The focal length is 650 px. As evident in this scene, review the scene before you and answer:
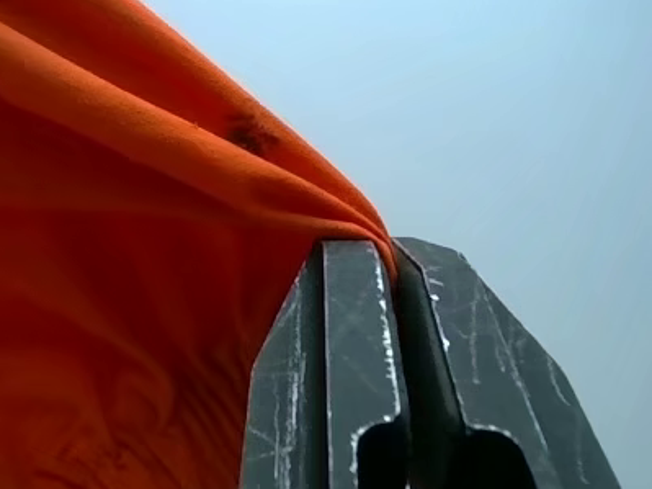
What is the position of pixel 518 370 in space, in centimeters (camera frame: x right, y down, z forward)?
(2.0, 1.3, 6.7)

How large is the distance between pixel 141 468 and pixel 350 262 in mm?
65

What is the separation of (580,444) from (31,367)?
0.10 m

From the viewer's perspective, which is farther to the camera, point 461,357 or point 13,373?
point 13,373

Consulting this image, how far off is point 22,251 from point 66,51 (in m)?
0.04

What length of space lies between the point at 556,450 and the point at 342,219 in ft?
0.12

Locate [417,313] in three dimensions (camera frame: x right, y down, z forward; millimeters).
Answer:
(10, 8, 74)

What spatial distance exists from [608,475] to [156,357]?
77 millimetres

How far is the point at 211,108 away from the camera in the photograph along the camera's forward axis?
0.09 metres

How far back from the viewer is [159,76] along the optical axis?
8.8 cm

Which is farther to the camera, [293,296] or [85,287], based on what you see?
[85,287]

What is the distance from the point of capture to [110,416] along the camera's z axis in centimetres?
11.7

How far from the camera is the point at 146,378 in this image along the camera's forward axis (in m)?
0.12

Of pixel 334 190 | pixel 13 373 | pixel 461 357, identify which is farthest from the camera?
pixel 13 373

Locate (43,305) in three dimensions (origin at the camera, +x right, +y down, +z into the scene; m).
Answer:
(-0.050, 0.011, 0.114)

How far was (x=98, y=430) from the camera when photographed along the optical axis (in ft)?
0.39

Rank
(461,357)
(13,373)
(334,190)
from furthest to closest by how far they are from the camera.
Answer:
(13,373)
(334,190)
(461,357)

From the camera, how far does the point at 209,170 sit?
0.08 metres

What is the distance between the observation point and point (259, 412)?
64 mm

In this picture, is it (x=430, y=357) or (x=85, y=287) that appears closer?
(x=430, y=357)

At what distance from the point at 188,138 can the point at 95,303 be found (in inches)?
1.77

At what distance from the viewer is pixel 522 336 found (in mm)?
72

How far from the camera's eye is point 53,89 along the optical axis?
8.1 centimetres
